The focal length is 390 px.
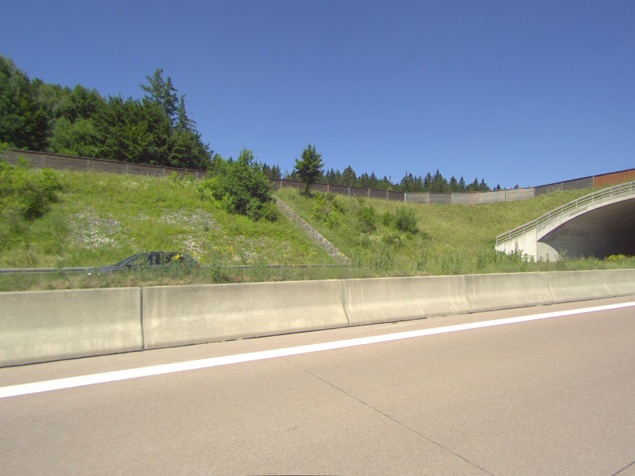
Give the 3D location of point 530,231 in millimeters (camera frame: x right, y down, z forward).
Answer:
(27135, -771, 51779)

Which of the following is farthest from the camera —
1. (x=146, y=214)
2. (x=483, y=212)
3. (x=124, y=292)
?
(x=483, y=212)

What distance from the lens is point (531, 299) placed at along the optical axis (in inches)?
411

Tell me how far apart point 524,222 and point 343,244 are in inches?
1150

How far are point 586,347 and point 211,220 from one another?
33.5 metres

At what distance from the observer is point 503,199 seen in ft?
209

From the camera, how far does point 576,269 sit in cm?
1227

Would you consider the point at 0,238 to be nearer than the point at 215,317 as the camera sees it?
No

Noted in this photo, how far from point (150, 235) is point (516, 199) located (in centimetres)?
5518

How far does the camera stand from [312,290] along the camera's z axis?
695cm

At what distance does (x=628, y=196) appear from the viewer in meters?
51.0

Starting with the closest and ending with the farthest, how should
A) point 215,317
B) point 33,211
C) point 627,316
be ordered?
point 215,317 → point 627,316 → point 33,211

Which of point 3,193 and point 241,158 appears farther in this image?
point 241,158

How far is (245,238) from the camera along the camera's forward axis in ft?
113

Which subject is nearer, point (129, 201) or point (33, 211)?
point (33, 211)

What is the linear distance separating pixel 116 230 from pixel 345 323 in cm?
2781

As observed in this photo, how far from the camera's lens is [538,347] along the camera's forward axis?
582 cm

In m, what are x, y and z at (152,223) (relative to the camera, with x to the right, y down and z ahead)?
(-13.75, -1.12, 31.81)

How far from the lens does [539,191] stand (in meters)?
60.5

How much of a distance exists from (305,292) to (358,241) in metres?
33.5

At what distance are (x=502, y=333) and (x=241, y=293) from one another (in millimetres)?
4412

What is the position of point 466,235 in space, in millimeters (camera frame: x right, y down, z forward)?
(20081, -249, 54064)

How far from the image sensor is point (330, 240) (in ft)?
131
